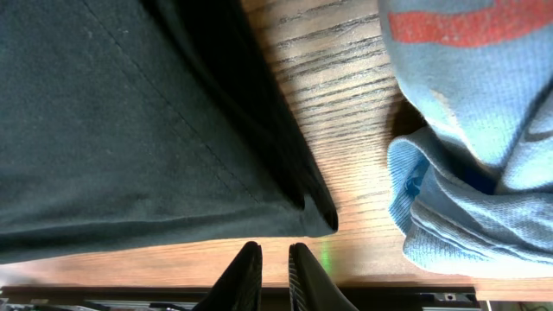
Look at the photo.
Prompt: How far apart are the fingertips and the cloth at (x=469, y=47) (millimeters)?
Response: 79

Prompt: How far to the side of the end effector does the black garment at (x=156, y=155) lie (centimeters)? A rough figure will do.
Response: 6 to the left

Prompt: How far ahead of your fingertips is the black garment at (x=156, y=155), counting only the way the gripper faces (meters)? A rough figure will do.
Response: 0.05

